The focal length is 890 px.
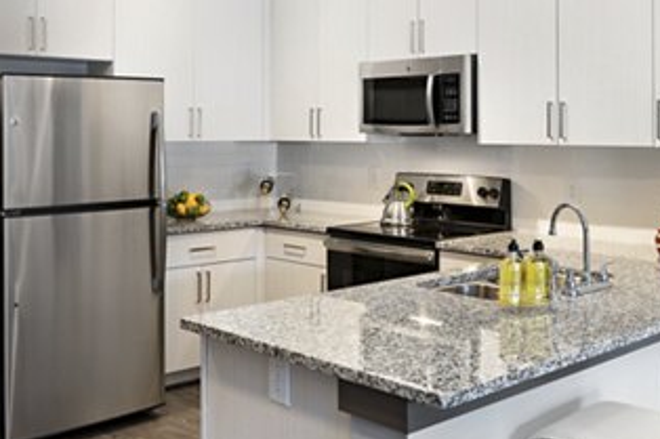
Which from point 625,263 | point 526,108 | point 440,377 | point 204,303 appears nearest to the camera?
point 440,377

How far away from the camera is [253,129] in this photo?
5.28m

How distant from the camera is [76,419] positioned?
13.0 feet

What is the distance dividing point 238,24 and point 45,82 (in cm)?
166

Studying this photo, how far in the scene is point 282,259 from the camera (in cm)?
497

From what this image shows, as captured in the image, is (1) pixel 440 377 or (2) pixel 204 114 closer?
(1) pixel 440 377

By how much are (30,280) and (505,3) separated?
2444 mm

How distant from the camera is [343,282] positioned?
14.9 ft

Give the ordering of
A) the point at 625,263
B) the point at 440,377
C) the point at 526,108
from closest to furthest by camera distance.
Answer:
the point at 440,377 < the point at 625,263 < the point at 526,108

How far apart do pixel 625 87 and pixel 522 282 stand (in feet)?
4.61

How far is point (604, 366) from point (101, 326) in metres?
2.38

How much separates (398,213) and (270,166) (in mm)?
1316

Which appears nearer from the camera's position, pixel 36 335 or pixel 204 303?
pixel 36 335

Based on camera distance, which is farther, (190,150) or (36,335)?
(190,150)

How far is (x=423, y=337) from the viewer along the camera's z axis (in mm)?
2214

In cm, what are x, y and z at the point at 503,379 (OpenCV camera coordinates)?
(36, 33, 186)

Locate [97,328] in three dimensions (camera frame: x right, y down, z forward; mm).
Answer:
(-1058, 498, 4030)

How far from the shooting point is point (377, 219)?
5.17 meters

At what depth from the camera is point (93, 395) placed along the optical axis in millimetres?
4032

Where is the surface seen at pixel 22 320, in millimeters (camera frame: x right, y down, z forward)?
(-1314, 431, 3769)

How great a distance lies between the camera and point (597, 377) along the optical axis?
2.47 meters

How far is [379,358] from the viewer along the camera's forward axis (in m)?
1.99

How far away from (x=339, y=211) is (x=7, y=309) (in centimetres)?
226
